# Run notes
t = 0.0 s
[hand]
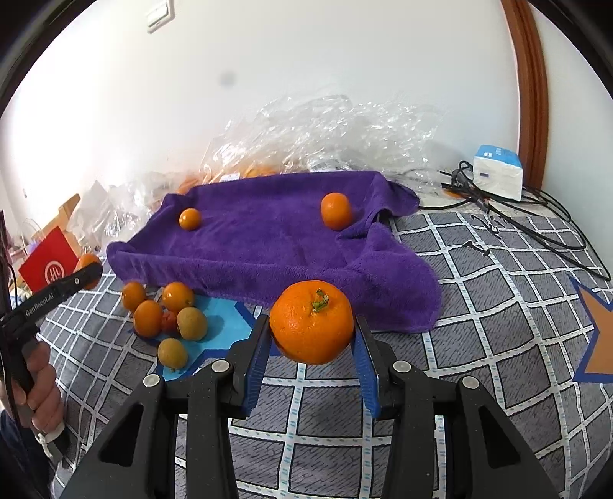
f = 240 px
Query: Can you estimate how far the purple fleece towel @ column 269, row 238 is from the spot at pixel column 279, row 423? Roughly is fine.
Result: around 195 millimetres
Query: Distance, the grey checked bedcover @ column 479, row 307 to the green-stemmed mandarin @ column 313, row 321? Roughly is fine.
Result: around 137 millimetres
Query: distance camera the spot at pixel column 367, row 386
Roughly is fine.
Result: around 78 millimetres
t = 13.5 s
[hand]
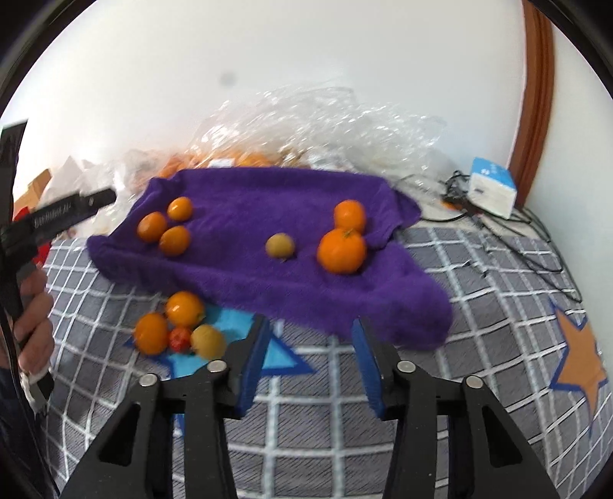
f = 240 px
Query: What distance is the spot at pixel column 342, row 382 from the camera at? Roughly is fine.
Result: around 151 millimetres
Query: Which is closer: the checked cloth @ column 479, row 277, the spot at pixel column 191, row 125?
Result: the checked cloth @ column 479, row 277
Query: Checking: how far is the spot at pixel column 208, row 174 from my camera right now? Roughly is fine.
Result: around 333 millimetres
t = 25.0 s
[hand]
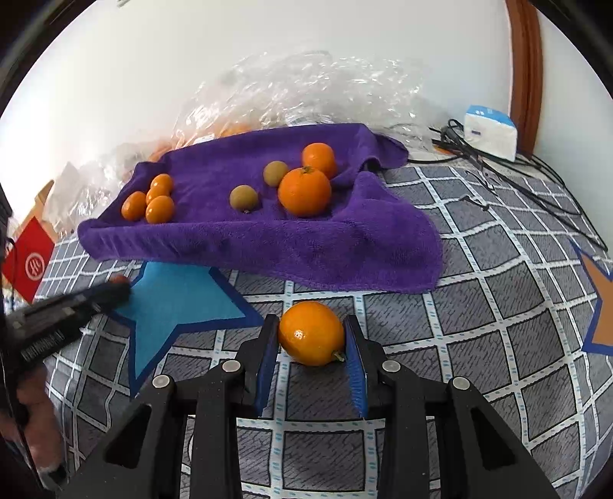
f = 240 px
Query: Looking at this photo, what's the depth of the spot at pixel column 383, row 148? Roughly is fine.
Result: around 245 millimetres
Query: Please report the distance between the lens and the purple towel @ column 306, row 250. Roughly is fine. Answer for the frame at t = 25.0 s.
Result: around 136 millimetres
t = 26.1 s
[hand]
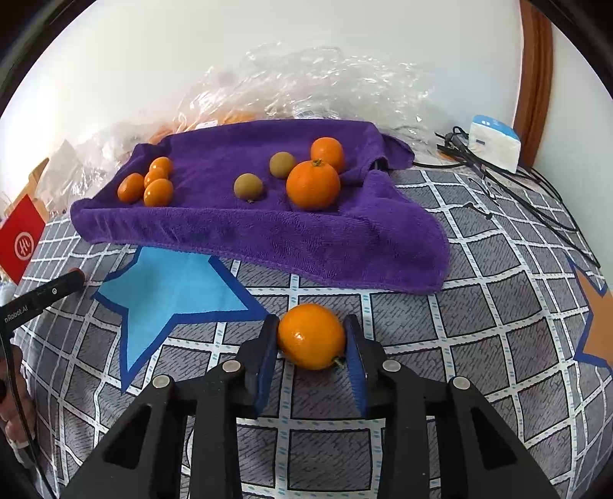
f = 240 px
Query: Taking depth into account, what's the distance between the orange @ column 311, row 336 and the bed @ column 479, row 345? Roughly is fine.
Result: around 98 millimetres
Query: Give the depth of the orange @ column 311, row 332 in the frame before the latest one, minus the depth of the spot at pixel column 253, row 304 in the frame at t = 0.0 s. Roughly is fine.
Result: -95 millimetres
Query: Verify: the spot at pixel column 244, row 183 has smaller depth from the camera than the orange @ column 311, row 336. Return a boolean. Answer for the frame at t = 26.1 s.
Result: false
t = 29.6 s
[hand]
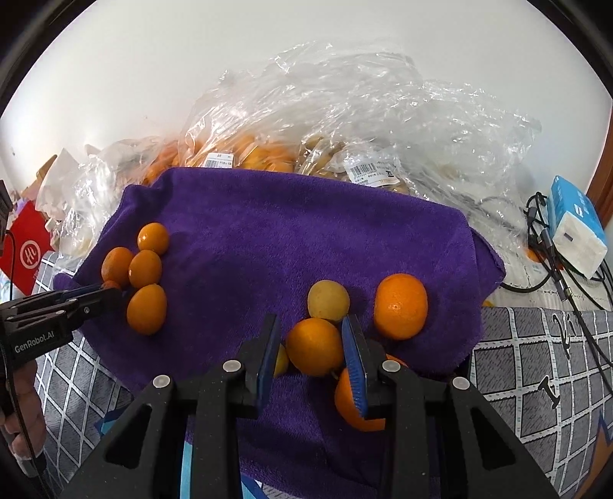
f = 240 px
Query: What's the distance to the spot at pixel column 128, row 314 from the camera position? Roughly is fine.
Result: around 131 millimetres
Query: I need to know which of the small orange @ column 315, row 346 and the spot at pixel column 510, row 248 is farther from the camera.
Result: the spot at pixel column 510, row 248
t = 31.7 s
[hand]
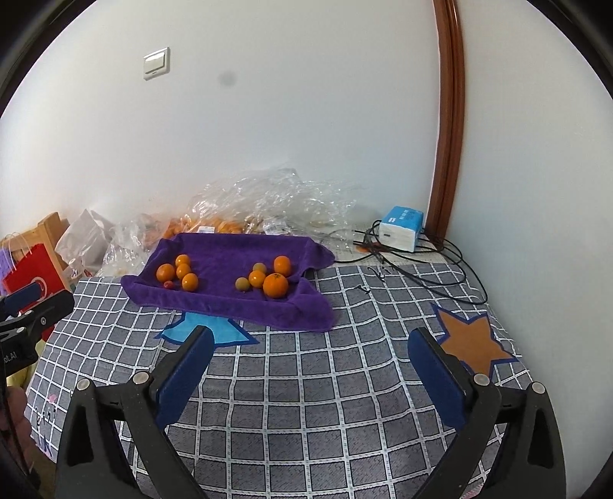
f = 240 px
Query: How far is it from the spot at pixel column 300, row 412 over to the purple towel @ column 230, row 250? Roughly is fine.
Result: around 385 millimetres
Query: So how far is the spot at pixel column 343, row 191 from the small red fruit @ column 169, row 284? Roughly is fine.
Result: around 422 millimetres
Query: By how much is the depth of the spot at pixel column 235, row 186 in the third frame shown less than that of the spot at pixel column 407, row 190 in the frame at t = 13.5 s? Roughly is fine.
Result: 79 millimetres
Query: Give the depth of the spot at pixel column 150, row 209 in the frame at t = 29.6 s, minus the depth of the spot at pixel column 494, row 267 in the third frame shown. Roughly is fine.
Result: 96 millimetres
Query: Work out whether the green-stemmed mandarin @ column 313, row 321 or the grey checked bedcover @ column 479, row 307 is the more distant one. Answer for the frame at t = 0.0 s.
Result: the grey checked bedcover
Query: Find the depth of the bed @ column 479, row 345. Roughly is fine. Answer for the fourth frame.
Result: around 105 millimetres
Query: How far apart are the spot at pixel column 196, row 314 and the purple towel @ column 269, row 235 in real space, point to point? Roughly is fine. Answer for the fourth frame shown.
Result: around 69 millimetres
